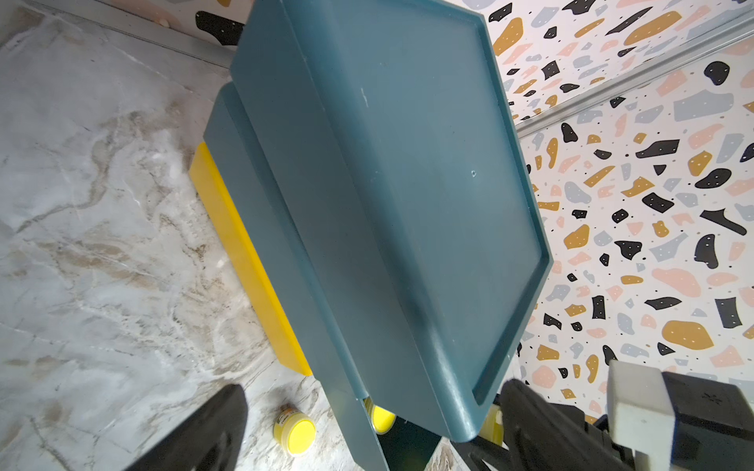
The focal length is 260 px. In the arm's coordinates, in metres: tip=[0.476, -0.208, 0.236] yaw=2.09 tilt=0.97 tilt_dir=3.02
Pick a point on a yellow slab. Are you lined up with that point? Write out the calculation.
Yellow slab: pixel (291, 358)
Going straight down, the gripper lands at: (223, 347)
Offset right in the image ≈ 0.045 m
Offset up in the image ≈ -0.008 m
Image right, in the arm's axes = (cos(yaw), sin(yaw)) = (cos(2.09), sin(2.09)) = (-0.496, 0.868)
Image up, in the arm's axes = (-sin(yaw), cos(yaw)) = (-0.868, -0.496)
Move = offset right × image right + offset up × image up = 0.045 × (-0.496, 0.868) + (-0.008) × (-0.868, -0.496) = (-0.015, 0.043) m
New position = tip + move = (0.476, -0.208) + (-0.015, 0.043) = (0.461, -0.165) m
Distance to move = √((-0.015)² + 0.043²) = 0.046 m
Lined up (within 0.02 m)? 0.046 ≥ 0.02, so no
